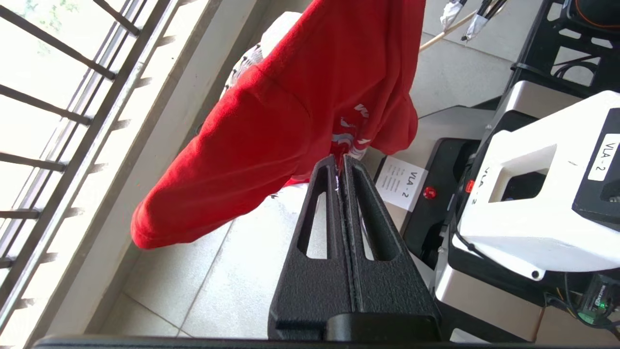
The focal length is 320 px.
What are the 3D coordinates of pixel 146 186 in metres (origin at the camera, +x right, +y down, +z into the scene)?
(-0.505, 0.024, 0.965)

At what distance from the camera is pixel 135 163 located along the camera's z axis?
2.844 feet

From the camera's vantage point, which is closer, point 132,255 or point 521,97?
point 521,97

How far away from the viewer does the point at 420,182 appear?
723mm

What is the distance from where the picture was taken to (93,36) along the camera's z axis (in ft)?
2.62

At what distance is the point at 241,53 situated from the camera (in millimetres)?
1121

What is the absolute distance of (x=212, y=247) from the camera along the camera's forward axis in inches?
41.38

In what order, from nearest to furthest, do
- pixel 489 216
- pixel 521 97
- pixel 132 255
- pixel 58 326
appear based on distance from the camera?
pixel 489 216
pixel 521 97
pixel 58 326
pixel 132 255

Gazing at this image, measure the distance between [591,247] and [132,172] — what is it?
0.95 meters

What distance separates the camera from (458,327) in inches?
18.35

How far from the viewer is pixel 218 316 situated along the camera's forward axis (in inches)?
39.95

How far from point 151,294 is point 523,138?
3.734ft

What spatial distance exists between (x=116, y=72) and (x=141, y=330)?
2.736ft

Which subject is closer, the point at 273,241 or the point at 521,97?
the point at 521,97

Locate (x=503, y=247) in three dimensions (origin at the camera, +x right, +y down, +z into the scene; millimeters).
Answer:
(264, 94, 424)

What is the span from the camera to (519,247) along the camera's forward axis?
14.64 inches

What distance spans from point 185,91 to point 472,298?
89.0cm

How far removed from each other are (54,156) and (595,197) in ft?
3.39

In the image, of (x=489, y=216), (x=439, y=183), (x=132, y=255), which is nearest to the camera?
(x=489, y=216)

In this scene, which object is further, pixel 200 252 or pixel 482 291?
pixel 200 252

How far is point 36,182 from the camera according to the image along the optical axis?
789mm

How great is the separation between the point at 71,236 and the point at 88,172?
173 mm

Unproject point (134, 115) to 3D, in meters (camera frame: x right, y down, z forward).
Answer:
(-0.470, -0.171, 0.837)
